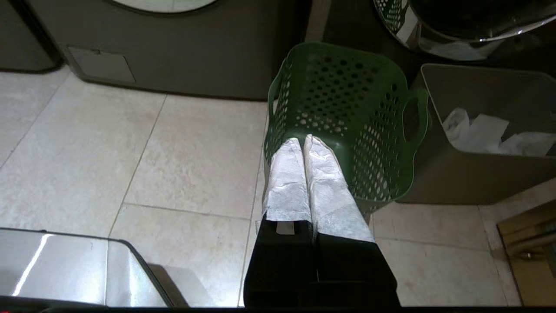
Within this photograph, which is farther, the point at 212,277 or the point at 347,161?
the point at 347,161

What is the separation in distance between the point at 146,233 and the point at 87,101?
1.618 ft

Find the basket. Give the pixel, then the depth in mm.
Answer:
[347, 113], 801 mm

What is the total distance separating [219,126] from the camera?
0.88 meters

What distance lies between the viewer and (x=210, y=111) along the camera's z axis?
90.8cm

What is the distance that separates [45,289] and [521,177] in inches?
37.44

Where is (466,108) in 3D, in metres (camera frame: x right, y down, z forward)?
(0.547, -0.138, 0.803)

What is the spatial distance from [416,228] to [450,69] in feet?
1.40

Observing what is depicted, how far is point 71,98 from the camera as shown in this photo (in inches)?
34.54

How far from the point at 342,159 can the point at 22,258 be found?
751mm

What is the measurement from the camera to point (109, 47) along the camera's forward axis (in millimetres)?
776

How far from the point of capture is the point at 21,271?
39.9cm

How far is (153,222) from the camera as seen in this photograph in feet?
2.29

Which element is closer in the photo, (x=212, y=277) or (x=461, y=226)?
(x=212, y=277)

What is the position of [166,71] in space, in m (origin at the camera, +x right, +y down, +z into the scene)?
(-0.332, -0.252, 0.839)

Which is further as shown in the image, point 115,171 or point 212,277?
point 115,171

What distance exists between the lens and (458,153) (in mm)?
556

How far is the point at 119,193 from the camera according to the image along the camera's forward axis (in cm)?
72.7
